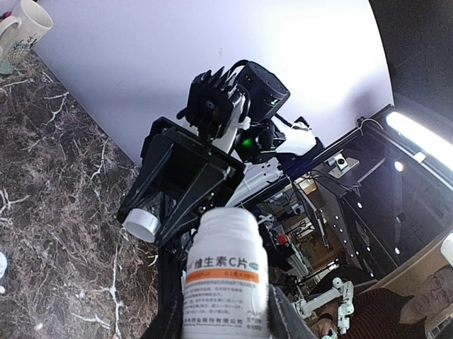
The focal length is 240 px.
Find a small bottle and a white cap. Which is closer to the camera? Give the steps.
Small bottle: at (227, 280), depth ~ 7.5 cm
White cap: at (140, 222), depth ~ 16.4 cm
Depths: 7.5 < 16.4
Answer: small bottle
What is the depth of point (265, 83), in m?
0.244
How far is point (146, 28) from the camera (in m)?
0.565
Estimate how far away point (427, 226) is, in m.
2.931
